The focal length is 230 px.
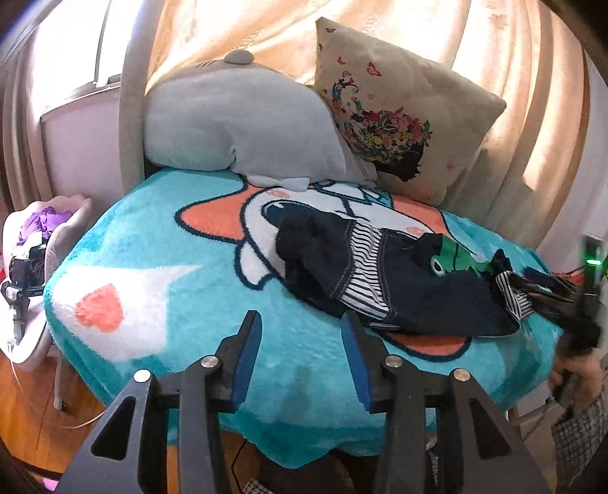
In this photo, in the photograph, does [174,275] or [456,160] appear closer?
[174,275]

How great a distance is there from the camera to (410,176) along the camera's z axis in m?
0.41

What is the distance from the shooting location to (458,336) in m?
0.20

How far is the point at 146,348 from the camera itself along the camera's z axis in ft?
0.47

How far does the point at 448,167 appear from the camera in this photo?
37.5cm

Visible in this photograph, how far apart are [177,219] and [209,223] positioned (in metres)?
0.04

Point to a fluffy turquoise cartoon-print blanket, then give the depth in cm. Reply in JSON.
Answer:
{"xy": [160, 243], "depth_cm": 21.9}

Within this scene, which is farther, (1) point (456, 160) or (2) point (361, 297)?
(1) point (456, 160)

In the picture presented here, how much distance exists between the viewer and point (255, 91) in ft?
0.96

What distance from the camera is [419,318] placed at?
0.634ft

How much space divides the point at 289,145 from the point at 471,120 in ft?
1.11

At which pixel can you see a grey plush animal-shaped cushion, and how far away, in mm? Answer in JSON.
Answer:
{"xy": [236, 122], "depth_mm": 304}

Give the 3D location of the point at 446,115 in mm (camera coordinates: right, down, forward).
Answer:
(250, -241, 292)

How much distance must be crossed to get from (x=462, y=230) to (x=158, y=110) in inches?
25.25

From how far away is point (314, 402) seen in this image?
0.14 meters

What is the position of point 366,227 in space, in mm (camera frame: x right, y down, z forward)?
(77, -32, 270)

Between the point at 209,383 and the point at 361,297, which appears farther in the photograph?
the point at 361,297

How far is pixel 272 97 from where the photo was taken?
30.1cm

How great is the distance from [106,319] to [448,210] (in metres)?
0.67
